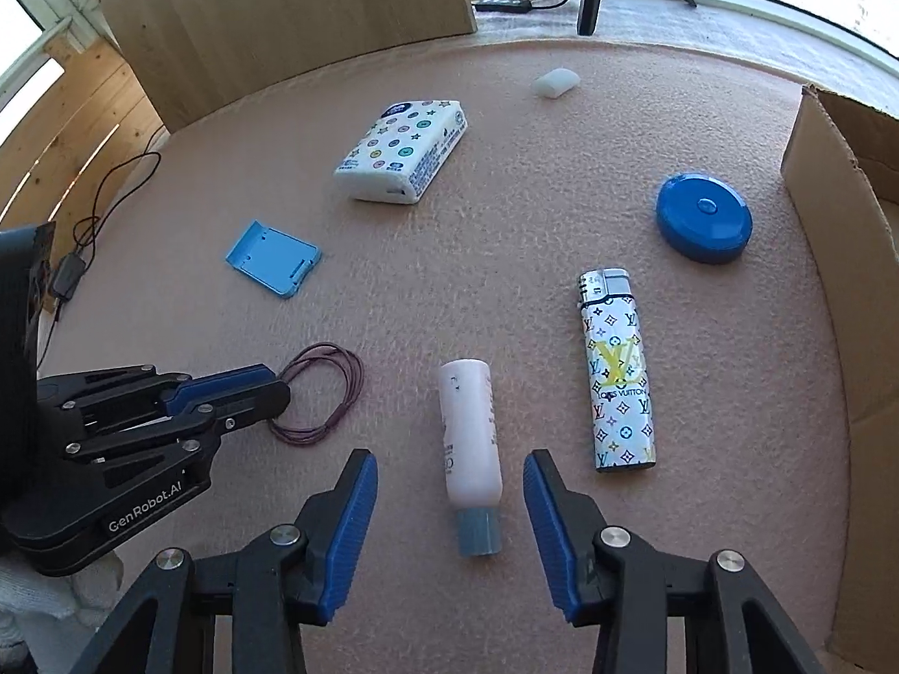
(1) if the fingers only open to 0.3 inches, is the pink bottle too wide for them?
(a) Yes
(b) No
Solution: (a) Yes
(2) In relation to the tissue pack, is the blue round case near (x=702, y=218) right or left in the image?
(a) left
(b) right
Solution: (b) right
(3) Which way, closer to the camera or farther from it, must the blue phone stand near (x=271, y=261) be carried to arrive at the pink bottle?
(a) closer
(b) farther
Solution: (a) closer
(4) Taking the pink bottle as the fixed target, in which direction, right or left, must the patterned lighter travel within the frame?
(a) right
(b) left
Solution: (b) left
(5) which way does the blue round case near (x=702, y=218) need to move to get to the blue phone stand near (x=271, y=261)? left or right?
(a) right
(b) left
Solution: (b) left
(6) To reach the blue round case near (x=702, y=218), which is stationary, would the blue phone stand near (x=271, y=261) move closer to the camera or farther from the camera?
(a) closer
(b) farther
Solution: (a) closer
